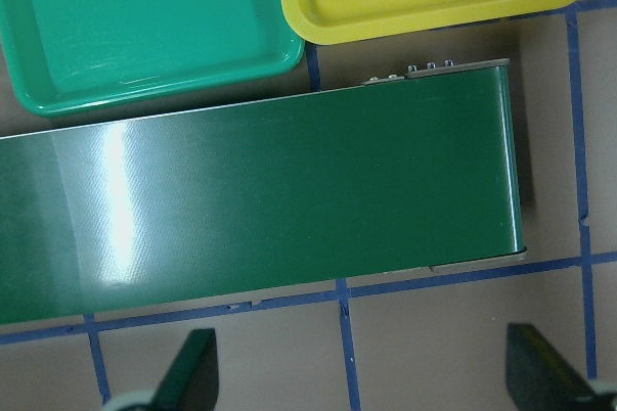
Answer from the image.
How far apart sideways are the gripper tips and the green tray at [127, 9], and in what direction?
18.5 centimetres left
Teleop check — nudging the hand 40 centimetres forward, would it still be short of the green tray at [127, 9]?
Nope
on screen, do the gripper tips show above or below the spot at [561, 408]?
Above
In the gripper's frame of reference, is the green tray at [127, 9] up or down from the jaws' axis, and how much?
16.5 centimetres up
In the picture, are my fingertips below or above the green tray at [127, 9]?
Below
